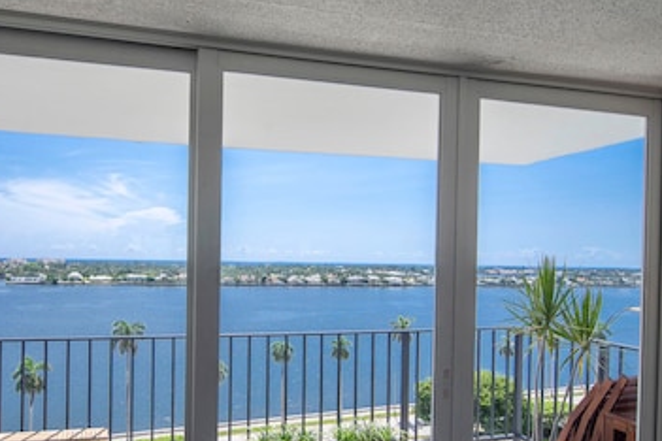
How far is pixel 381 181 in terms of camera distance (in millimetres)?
2435

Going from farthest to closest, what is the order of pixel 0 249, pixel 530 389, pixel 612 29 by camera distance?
pixel 530 389, pixel 612 29, pixel 0 249

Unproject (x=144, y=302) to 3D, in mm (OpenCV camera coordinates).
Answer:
(-781, 344, 2021)

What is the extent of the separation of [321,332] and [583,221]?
1503 mm

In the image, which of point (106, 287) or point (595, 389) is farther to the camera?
point (595, 389)

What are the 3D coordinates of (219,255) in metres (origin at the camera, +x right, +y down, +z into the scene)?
(-0.48, 0.15, 2.10)

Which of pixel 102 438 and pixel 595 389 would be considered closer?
pixel 102 438

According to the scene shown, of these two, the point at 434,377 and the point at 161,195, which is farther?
the point at 434,377

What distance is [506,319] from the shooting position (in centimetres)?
273

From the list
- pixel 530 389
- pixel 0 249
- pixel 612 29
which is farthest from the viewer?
pixel 530 389

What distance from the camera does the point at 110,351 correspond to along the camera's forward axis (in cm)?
197

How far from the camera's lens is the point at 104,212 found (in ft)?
6.49

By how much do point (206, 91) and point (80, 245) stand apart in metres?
0.82

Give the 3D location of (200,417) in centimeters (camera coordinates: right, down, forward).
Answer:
(-55, 82, 202)

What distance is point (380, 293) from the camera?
2.44 metres

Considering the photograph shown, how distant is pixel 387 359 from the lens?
8.15 feet

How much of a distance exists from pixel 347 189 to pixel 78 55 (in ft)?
4.11

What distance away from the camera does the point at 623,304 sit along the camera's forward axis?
117 inches

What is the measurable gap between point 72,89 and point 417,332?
1874 mm

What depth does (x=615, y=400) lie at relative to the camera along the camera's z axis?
3002 mm

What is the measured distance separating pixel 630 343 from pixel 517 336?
0.66 meters

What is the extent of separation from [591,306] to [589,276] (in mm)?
157

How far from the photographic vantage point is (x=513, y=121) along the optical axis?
279 centimetres
